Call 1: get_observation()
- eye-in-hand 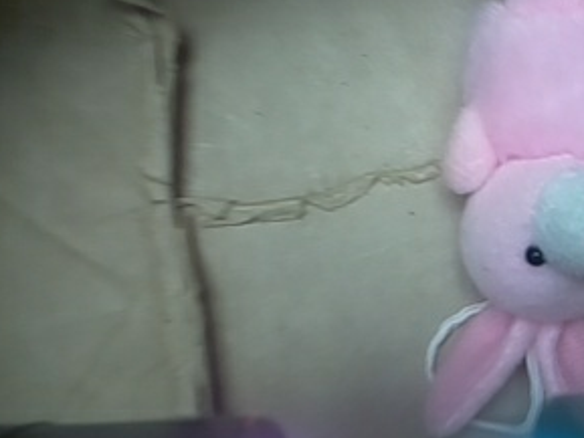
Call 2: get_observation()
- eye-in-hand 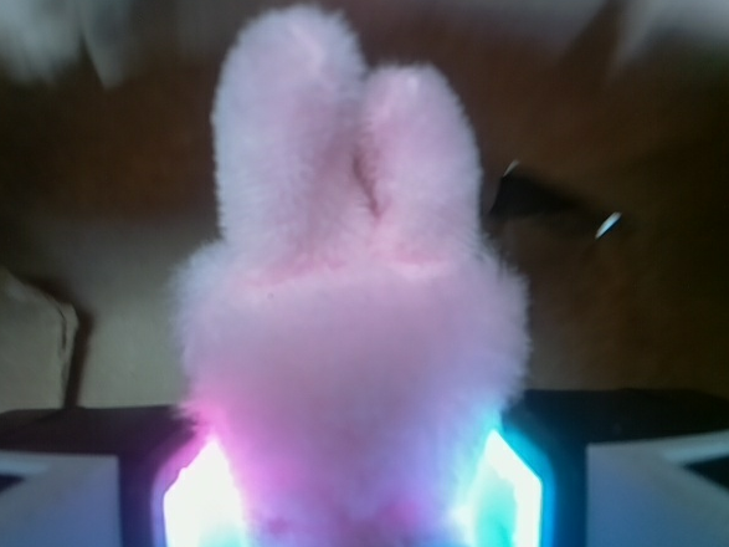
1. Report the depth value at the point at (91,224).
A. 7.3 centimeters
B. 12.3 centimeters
B
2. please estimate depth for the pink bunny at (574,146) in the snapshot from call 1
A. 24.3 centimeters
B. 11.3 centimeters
B
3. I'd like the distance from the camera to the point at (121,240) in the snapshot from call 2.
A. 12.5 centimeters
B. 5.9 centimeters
A
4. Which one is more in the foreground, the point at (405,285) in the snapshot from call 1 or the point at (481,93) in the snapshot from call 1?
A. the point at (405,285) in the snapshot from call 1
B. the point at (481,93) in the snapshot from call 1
B
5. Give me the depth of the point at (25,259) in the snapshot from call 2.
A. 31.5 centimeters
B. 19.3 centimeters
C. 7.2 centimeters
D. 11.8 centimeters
D
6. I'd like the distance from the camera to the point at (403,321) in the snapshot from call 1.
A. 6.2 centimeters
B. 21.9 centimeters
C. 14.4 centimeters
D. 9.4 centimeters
C
